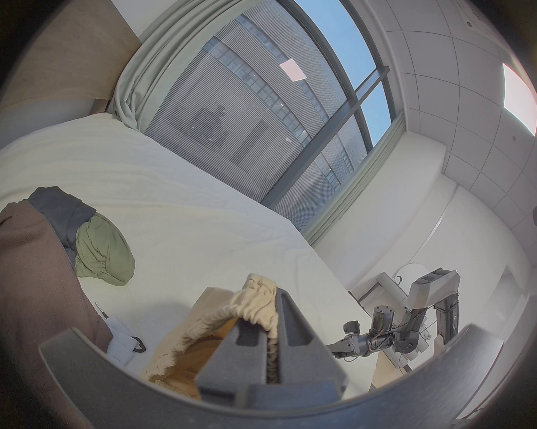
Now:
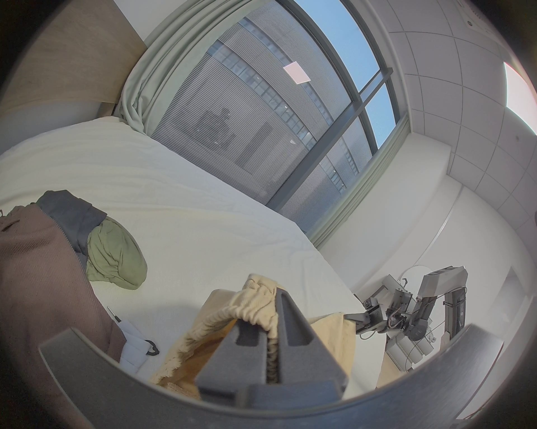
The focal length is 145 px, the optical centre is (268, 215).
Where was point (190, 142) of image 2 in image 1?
[184, 139]
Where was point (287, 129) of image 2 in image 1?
[283, 126]
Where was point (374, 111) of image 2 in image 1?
[369, 109]
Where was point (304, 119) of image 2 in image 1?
[299, 117]
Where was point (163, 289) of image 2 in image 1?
[151, 285]
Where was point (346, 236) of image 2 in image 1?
[341, 234]
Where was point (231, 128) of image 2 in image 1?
[226, 125]
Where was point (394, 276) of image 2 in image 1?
[388, 274]
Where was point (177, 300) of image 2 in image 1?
[166, 297]
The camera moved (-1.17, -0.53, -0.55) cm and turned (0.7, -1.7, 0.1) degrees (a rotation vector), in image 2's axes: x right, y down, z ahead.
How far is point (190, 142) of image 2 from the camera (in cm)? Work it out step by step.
Match in image 1: (184, 139)
Lens distortion: too large to triangulate
Depth ≈ 96.2 cm
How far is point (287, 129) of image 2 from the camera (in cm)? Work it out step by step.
Match in image 1: (283, 126)
Lens distortion: too large to triangulate
Depth ≈ 122.1 cm
